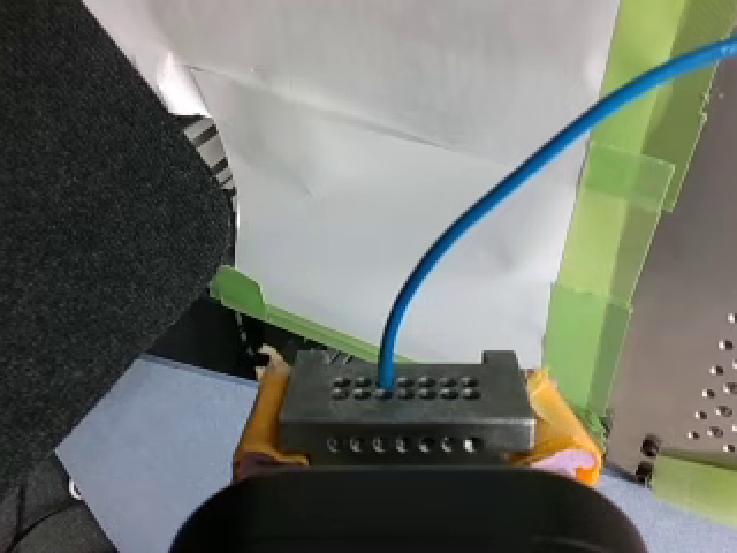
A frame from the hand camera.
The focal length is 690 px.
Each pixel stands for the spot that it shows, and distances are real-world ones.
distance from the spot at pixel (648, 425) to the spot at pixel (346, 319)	8.8 inches
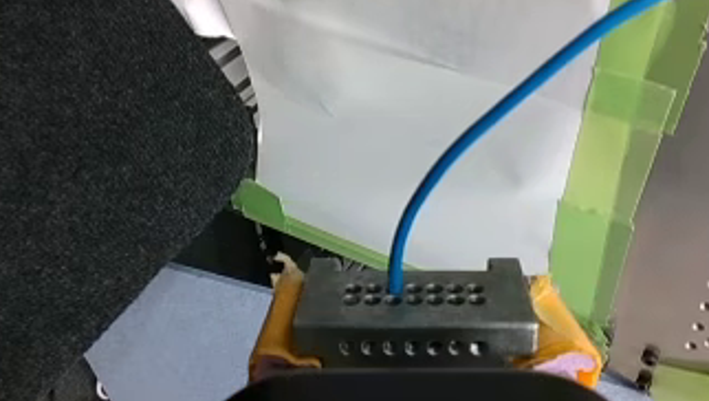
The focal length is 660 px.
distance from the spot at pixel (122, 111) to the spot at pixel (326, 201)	6.4 inches
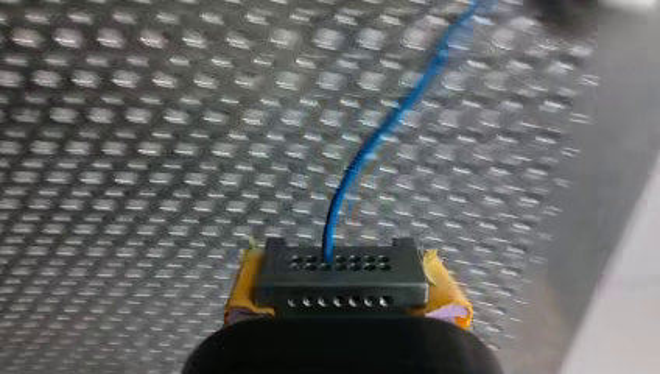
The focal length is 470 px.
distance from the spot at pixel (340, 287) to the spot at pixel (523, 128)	6.8 inches
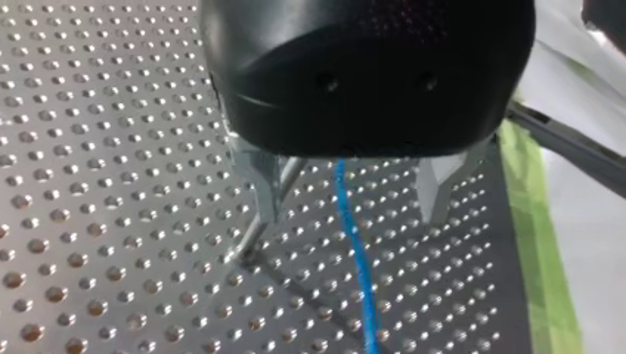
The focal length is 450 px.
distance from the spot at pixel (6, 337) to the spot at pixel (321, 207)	7.7 inches
